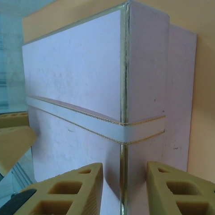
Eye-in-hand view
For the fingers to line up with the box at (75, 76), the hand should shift 1.2 inches left.
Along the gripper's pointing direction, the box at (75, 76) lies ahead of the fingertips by 1.2 inches.
